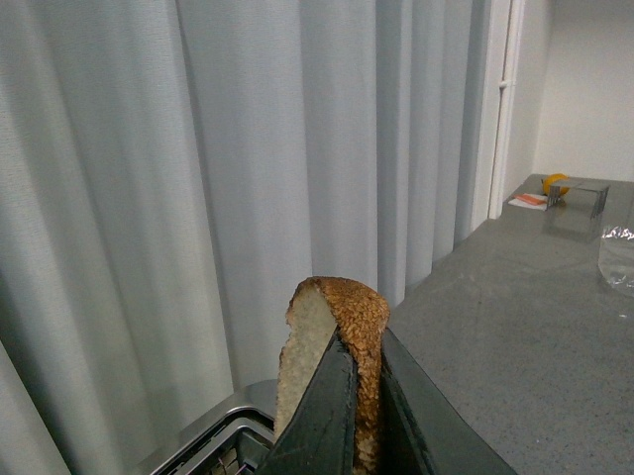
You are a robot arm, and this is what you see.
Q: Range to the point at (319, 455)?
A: 5.9 centimeters
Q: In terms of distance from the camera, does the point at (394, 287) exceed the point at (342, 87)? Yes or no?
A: yes
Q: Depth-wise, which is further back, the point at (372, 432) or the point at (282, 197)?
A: the point at (282, 197)
